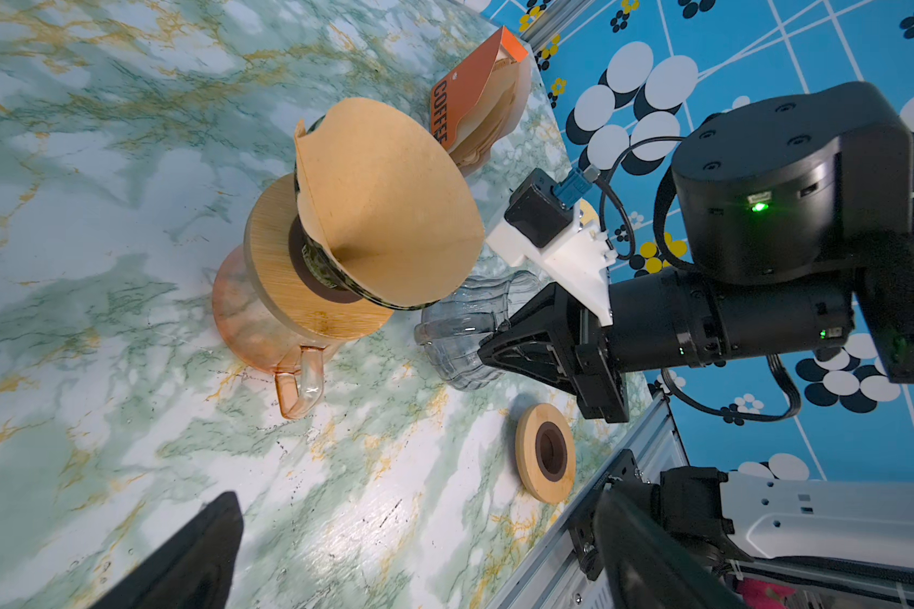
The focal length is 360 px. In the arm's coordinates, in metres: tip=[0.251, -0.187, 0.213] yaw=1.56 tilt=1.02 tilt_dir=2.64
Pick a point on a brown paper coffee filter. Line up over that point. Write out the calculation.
Brown paper coffee filter: pixel (385, 201)
Going straight down, the gripper lands at: (226, 478)
Error right in the image ≈ 0.029 m
Error up in the image ≈ 0.140 m
Image right, in the arm's axes = (cos(yaw), sin(yaw)) = (cos(1.56), sin(1.56)) = (0.011, 1.000)
Image up, in the arm's axes = (-sin(yaw), cos(yaw)) = (-1.000, 0.011)
Move = error right × image right + error up × image up = 0.029 × (0.011, 1.000) + 0.140 × (-1.000, 0.011) = (-0.140, 0.031) m
New position = tip + move = (0.251, -0.187) + (-0.140, 0.031) = (0.111, -0.156) m
Distance to move = √((-0.140)² + 0.031²) = 0.143 m
Lined up before moving (within 0.02 m)? 0.143 ≥ 0.02, so no
